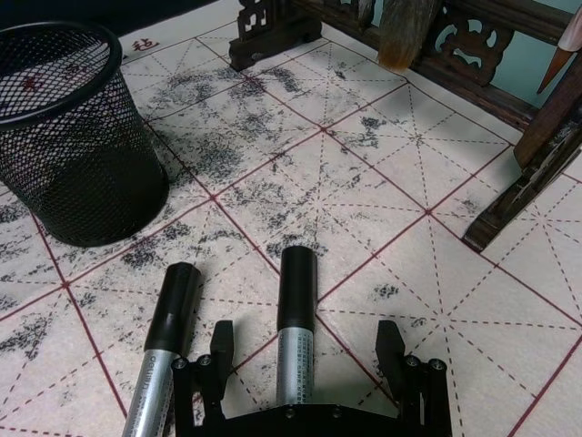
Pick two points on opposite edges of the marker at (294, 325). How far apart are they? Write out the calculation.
Physical size ≈ 1.8 cm
Endpoints: (278, 325), (314, 326)
Size in pixels = √((314 − 278)² + (326 − 325)²) = 36 px
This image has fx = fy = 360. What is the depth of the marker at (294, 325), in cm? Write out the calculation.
Distance from the camera = focal length × physical size ÷ size in pixels = 360 × 1.8 ÷ 36 = 18.0 cm
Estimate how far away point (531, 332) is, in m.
0.18
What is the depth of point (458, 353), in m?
0.18
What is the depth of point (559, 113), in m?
0.17
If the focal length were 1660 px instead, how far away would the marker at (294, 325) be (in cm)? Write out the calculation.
Distance from the camera = focal length × physical size ÷ size in pixels = 1660 × 1.8 ÷ 36 = 83.0 cm
